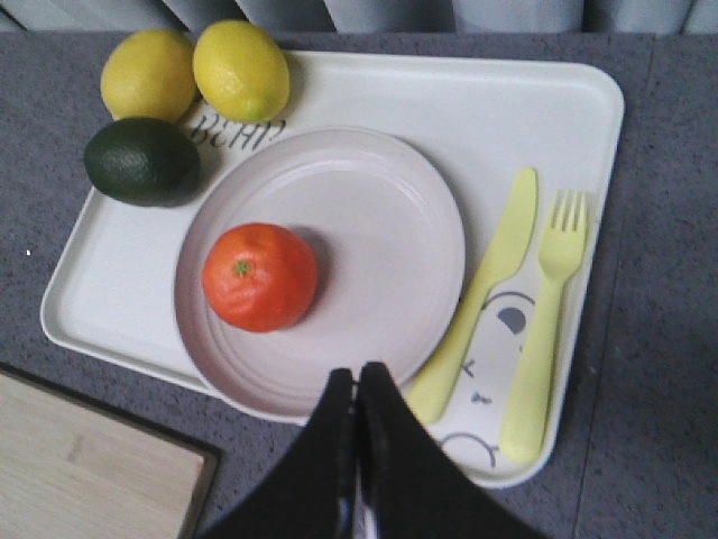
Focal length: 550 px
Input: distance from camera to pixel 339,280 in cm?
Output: 36.8
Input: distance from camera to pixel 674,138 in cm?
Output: 33.5
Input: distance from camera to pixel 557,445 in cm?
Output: 30.0
